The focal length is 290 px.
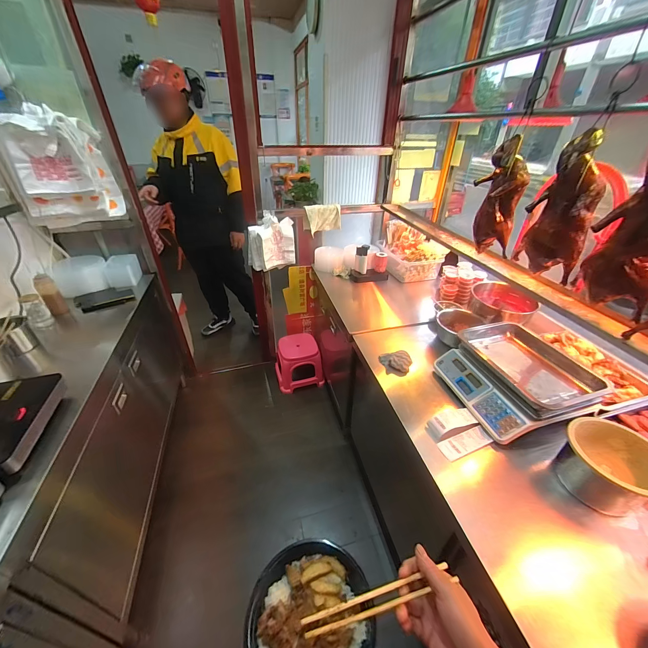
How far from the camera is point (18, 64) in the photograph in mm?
1082

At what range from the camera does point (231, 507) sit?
53.98 inches

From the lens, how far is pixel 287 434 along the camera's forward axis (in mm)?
1668

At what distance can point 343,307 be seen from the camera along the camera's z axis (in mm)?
1998

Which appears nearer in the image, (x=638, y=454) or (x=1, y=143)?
(x=638, y=454)

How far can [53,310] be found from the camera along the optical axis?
49.16 inches

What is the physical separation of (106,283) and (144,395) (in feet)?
2.036

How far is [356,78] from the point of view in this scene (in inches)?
81.17

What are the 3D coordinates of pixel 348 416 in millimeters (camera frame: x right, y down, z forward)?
(131, 493, 1534)

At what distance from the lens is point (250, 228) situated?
1589 mm

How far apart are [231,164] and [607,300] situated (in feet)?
6.483

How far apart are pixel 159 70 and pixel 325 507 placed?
8.256 ft

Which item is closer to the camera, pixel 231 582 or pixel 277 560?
pixel 277 560

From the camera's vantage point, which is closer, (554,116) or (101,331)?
(554,116)

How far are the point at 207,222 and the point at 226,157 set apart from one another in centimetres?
44.8

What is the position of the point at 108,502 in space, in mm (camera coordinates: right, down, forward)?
(-790, 654, 1051)

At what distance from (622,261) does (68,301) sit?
76.12 inches

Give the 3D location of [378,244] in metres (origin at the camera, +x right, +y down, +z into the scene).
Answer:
(0.362, -0.522, 1.894)

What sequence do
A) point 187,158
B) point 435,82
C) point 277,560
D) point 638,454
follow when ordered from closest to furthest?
1. point 277,560
2. point 638,454
3. point 435,82
4. point 187,158

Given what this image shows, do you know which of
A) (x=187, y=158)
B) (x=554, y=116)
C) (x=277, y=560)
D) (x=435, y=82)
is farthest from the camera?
(x=187, y=158)

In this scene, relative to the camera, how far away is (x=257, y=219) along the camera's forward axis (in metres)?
1.640

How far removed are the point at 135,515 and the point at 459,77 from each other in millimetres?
2541

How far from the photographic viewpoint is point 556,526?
670mm
